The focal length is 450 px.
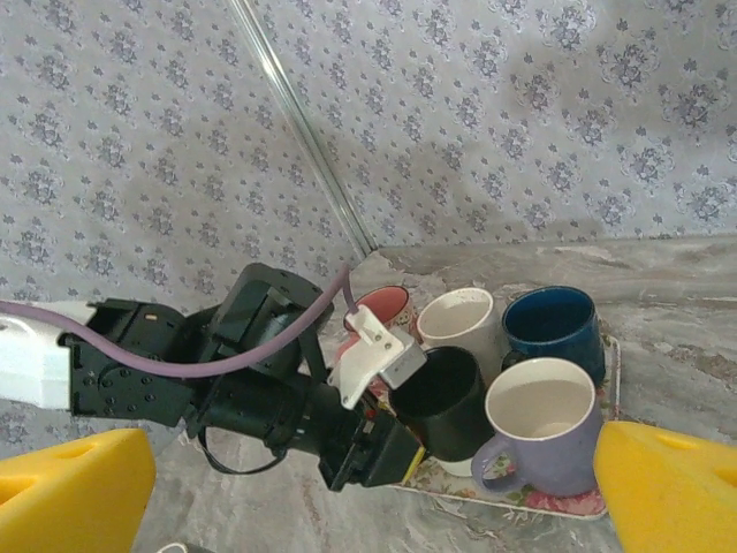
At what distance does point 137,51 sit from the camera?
735 millimetres

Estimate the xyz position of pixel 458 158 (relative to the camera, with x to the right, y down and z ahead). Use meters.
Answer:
(0.151, -0.201, 0.763)

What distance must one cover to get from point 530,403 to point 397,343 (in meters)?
0.151

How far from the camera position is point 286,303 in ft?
0.966

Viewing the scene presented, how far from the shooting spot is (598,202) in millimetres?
655

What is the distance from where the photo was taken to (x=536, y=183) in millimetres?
701

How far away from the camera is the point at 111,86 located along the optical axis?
71.0 centimetres

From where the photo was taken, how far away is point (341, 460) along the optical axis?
1.104ft

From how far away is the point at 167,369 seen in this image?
10.49 inches

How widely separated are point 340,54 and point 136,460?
817mm

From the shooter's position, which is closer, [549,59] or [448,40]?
[549,59]

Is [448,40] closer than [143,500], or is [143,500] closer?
[143,500]

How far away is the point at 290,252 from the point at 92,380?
26.45 inches

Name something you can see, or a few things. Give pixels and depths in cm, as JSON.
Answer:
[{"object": "black mug", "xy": [443, 396], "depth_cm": 44.8}, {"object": "floral tray", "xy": [522, 498], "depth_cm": 39.0}, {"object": "lavender mug", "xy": [540, 426], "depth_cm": 42.5}]

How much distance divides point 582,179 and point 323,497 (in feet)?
1.805

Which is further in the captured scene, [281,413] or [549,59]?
[549,59]

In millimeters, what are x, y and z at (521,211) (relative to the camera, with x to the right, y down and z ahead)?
(252, -109, 748)

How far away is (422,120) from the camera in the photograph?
76.3 cm
